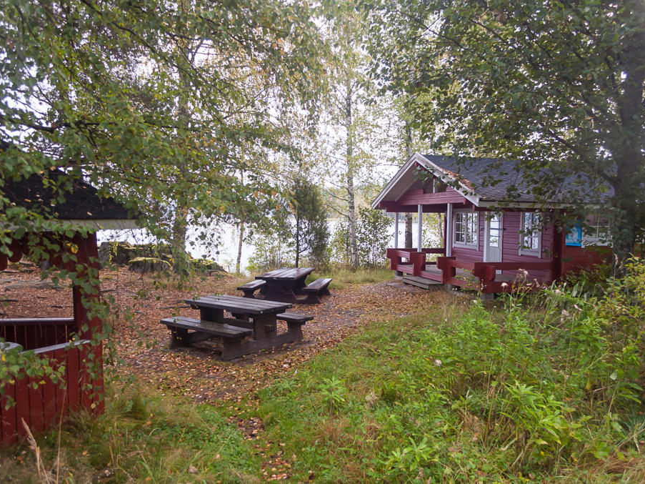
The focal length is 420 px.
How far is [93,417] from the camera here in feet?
12.9

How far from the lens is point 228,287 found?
12937 millimetres

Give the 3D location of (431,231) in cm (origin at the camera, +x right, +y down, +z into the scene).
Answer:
(609, -56, 2327)

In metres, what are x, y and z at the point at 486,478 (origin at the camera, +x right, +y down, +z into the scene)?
(1.13, 1.63, 2.87)

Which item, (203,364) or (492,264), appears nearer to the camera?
(203,364)

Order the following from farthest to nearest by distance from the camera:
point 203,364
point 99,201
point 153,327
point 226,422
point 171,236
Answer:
point 153,327 > point 203,364 > point 226,422 > point 99,201 > point 171,236

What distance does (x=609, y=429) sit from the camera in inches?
131

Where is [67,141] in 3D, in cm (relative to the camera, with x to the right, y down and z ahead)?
(-147, -58, 241)

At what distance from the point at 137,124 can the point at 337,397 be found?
3.17 metres

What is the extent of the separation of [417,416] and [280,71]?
3800mm

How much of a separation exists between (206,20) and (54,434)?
404 centimetres

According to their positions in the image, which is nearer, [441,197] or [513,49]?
[513,49]

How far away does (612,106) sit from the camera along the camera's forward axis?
22.1 ft

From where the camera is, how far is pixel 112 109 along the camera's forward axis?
123 inches

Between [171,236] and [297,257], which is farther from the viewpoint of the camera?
[297,257]

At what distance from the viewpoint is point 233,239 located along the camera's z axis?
22762mm

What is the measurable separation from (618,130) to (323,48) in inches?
166

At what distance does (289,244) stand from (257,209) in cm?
1180

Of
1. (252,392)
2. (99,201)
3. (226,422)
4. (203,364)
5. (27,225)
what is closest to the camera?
(27,225)

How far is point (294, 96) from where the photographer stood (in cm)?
543

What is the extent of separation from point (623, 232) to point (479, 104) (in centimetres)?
269

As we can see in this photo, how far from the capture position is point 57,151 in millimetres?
2911

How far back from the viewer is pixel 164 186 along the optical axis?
2.71 m
